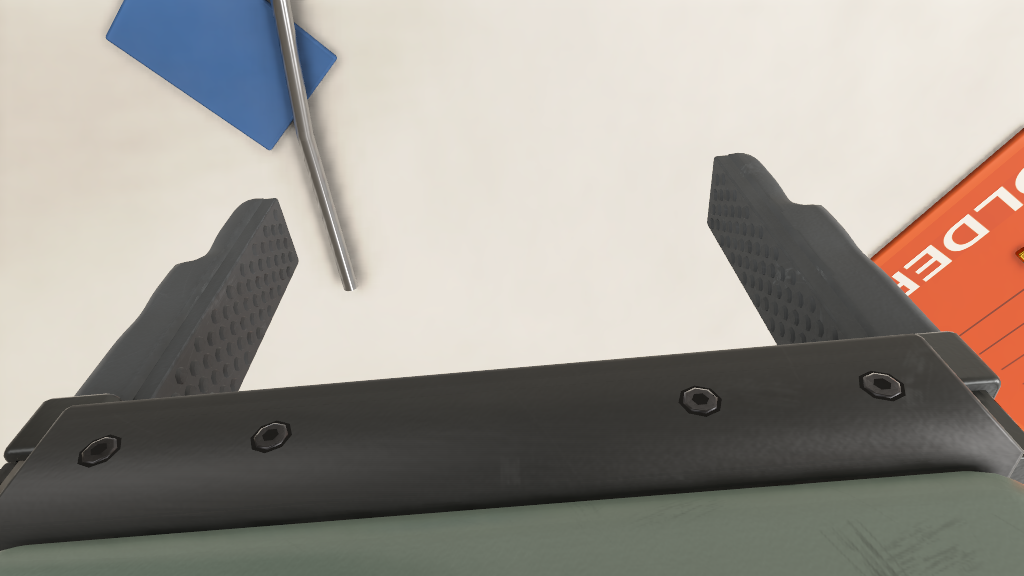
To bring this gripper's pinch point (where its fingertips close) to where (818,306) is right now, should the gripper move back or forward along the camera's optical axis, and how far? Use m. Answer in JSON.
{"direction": "back", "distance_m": 0.057}

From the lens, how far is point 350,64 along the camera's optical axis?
0.922 ft

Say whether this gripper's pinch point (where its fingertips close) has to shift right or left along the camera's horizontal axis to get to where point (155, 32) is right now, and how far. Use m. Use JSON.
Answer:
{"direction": "left", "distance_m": 0.151}

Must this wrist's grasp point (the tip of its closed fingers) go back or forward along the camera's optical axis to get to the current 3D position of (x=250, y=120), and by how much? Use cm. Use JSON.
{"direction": "forward", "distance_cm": 12.9}

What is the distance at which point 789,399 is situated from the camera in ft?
0.231

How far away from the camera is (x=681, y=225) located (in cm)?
33.8

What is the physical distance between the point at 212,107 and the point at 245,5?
0.051m

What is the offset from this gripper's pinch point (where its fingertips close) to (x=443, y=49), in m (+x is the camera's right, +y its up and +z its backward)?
(-0.027, 0.087, -0.116)

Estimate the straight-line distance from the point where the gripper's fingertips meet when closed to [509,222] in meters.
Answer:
0.171

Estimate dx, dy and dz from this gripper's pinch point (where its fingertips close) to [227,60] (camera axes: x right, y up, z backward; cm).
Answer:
(-12.3, 8.1, -11.2)

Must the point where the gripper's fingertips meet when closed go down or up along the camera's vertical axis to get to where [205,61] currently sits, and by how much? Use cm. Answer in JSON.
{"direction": "up", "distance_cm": 8.1}

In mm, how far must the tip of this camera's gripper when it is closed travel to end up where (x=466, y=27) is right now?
147

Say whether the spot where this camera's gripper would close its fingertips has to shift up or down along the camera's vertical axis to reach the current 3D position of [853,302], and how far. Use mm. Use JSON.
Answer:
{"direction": "down", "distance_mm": 23}

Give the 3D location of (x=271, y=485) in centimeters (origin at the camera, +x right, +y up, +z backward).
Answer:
(-2.6, -2.1, -6.7)

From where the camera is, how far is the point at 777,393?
7.1 cm

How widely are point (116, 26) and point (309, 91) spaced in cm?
8.2

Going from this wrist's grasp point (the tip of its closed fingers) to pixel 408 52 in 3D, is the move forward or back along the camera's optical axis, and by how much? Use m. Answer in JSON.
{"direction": "forward", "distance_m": 0.116}

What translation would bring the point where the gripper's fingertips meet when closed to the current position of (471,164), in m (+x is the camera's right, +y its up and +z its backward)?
(-0.017, 0.042, -0.150)

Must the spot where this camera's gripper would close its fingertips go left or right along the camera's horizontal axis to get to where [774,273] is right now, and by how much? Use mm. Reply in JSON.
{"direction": "right", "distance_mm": 56}

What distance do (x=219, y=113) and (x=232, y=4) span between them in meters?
0.051
